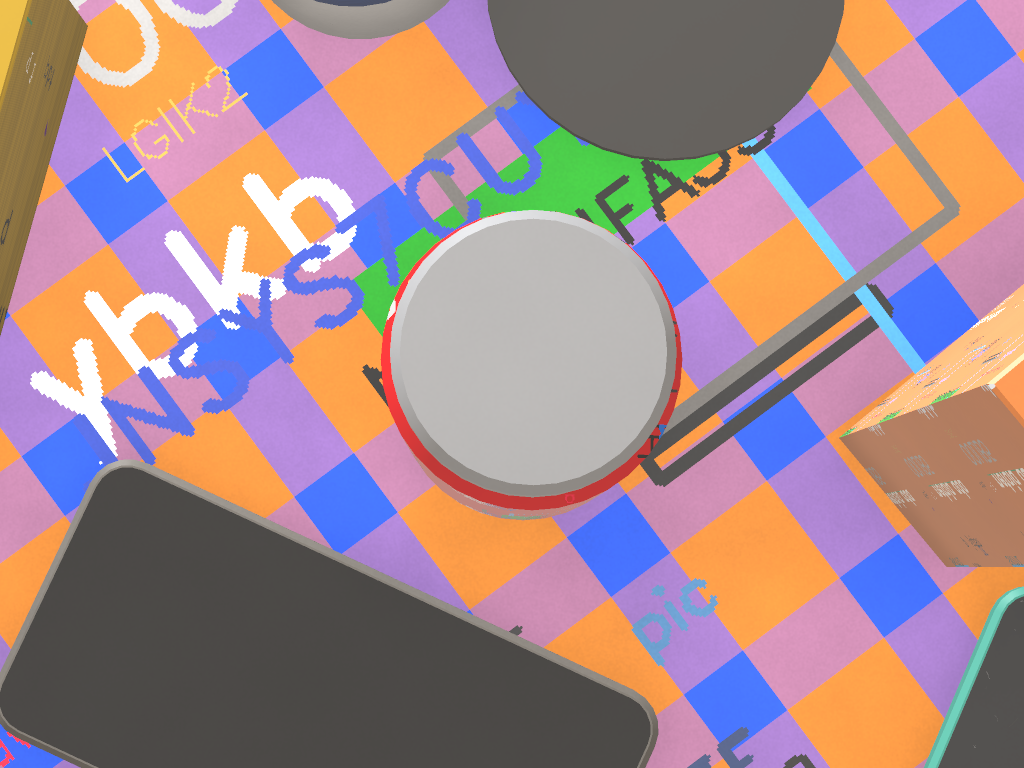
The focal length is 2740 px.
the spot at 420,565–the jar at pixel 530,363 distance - 5.8 inches.
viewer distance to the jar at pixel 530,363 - 21.0 inches.
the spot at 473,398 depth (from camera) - 21.0 inches.
